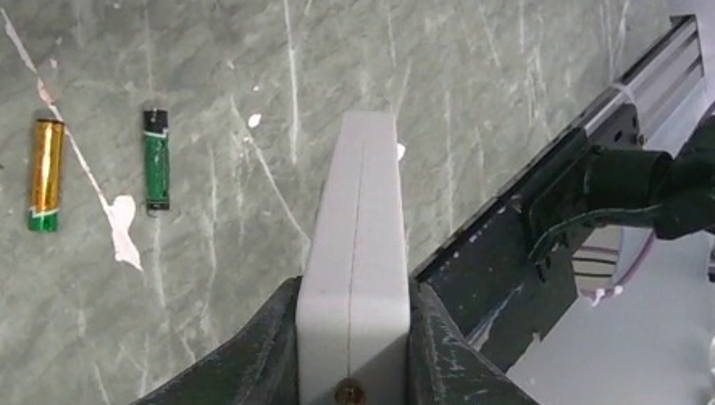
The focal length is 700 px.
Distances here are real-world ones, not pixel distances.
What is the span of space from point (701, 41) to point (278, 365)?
778 mm

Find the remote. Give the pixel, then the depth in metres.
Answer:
(357, 226), 0.145 metres

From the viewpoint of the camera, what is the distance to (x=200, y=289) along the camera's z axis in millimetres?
327

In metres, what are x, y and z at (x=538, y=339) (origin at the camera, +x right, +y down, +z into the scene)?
(0.142, 0.108, 0.538)

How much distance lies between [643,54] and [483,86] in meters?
0.27

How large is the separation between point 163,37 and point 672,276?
0.62m

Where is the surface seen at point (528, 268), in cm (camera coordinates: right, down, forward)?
(13.0, 5.0, 52.3)

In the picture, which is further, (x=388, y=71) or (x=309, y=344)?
(x=388, y=71)

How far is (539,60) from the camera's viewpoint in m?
0.52

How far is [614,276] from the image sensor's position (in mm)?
616

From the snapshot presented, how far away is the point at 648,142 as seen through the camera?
2.184ft

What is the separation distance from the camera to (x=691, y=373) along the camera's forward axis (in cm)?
80.5

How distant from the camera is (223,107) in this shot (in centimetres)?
32.9

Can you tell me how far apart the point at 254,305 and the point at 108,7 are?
153mm

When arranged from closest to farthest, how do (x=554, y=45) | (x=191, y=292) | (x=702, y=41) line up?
(x=191, y=292), (x=554, y=45), (x=702, y=41)

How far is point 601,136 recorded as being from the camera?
58.3 centimetres

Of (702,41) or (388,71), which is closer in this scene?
(388,71)

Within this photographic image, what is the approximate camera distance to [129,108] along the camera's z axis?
297 mm
